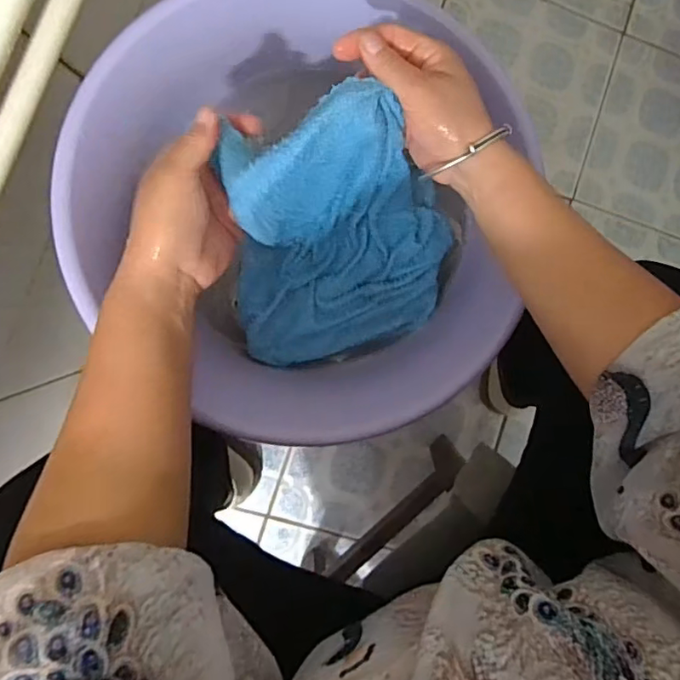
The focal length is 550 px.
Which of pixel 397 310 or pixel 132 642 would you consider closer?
pixel 132 642

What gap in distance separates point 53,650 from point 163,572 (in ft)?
0.167

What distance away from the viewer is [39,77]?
421 mm

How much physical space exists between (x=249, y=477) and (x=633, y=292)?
1.993ft

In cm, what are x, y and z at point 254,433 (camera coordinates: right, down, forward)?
(-6.0, 6.7, 45.3)

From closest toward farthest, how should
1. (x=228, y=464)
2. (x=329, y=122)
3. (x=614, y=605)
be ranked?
(x=614, y=605), (x=329, y=122), (x=228, y=464)

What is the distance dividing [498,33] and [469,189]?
24.43 inches

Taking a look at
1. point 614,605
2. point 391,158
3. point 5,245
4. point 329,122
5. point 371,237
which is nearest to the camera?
point 614,605

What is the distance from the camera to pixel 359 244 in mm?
508

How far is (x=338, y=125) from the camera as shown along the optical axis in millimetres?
351

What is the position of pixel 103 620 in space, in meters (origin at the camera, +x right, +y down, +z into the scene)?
(-0.106, 0.127, 0.301)

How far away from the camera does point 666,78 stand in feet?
2.599

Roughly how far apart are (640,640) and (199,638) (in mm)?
214

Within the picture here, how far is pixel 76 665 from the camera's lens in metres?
0.296

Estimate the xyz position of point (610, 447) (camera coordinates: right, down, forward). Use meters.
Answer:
(0.170, 0.065, 0.330)

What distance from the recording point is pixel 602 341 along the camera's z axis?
0.321 meters

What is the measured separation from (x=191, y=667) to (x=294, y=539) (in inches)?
22.05

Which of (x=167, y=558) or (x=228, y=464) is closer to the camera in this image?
(x=167, y=558)

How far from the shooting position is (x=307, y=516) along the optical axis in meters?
0.875

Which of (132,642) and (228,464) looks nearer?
(132,642)

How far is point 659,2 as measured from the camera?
0.780m

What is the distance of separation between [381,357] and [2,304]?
1.227 feet

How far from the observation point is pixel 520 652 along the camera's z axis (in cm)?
27.2
